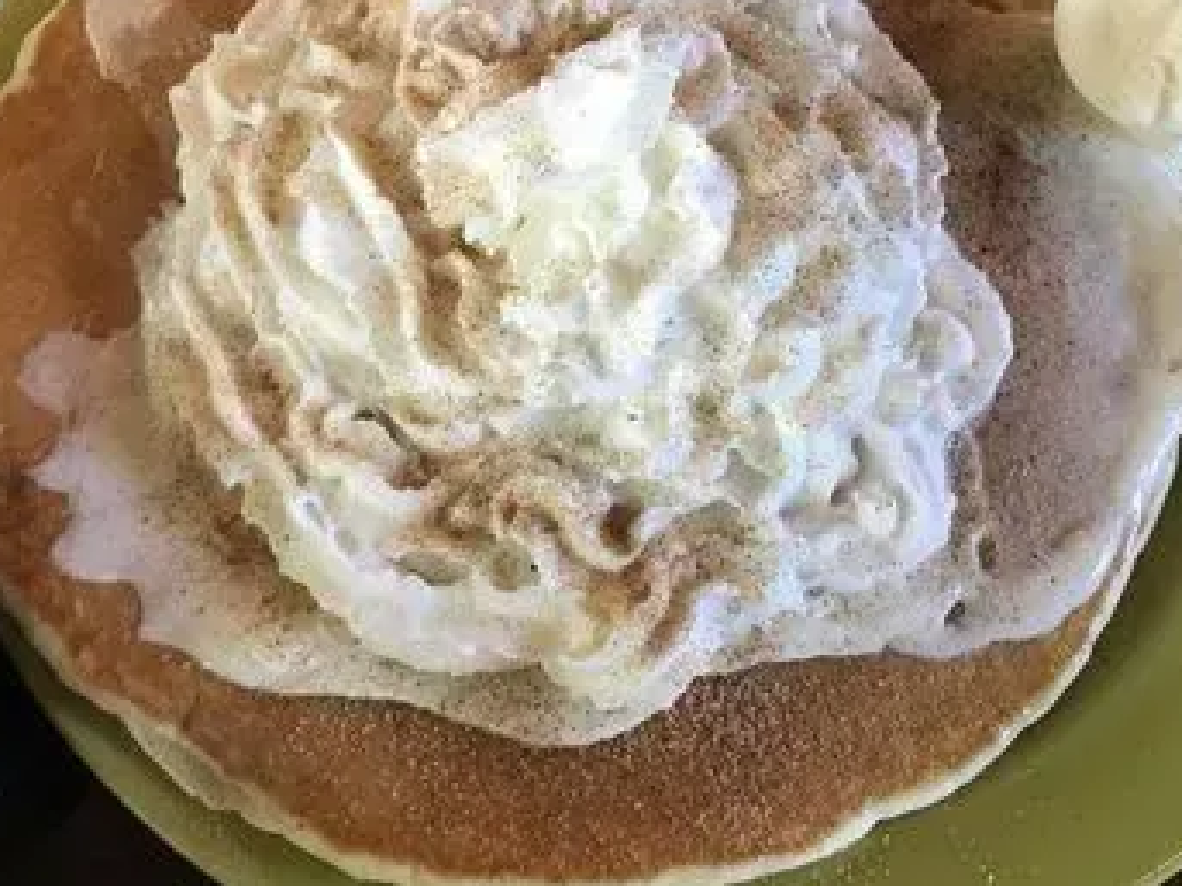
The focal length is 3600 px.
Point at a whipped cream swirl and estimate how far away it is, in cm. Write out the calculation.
Position in the image: (573, 287)
Edges: (187, 81), (952, 494)
Span in pixels = sqrt((952 - 187)^2 + (494 - 81)^2) = 869 px
Real span: about 14.4 cm
Distance = focal length * real span / span in pixels = 3600 * 14.4 / 869 = 59.7 cm
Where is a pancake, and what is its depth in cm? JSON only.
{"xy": [749, 729], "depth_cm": 61.8}
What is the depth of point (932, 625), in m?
0.620
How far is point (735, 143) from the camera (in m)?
0.587
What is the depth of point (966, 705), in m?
0.622
